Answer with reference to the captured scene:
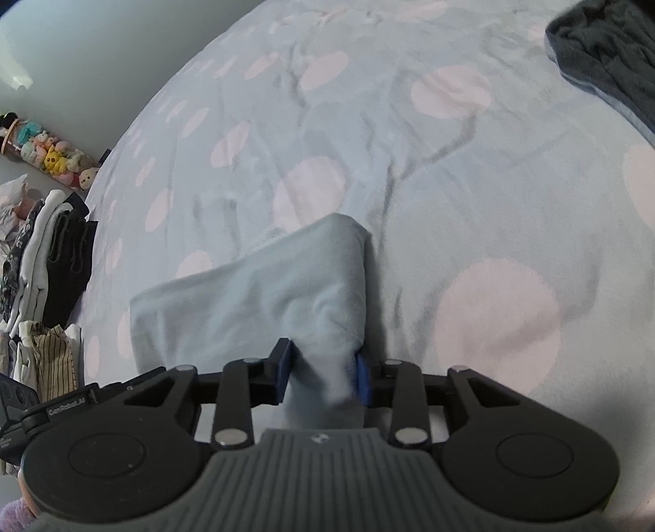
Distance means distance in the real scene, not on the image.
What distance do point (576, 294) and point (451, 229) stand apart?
0.081 m

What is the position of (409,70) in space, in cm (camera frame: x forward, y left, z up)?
(22.4, -8.0, 18.5)

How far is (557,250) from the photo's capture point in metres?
0.125

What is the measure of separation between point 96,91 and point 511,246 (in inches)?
83.60

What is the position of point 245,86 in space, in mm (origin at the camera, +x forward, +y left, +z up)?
(387, 114, 283)

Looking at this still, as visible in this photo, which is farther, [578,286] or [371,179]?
[371,179]

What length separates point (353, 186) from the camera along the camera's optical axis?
0.696 feet

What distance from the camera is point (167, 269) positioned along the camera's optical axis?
31.8 cm

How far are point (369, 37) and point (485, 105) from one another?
0.650 feet

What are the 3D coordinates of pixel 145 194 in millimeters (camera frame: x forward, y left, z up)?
(443, 298, 137)

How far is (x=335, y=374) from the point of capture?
0.127 metres

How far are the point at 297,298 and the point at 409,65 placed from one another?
0.237 metres

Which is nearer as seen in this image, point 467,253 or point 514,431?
point 514,431

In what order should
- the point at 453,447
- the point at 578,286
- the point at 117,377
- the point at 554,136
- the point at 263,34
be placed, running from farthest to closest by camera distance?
the point at 263,34, the point at 117,377, the point at 554,136, the point at 578,286, the point at 453,447

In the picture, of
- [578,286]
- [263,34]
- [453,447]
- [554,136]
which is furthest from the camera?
[263,34]

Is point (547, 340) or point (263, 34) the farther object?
point (263, 34)

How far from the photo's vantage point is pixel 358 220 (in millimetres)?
199

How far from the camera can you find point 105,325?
0.383 metres

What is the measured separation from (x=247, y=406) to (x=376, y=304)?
0.116 meters

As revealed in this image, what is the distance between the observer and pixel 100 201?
65.7cm

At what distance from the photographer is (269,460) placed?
50 millimetres

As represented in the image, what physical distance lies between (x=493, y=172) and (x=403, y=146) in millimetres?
69

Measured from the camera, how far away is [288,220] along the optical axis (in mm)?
235
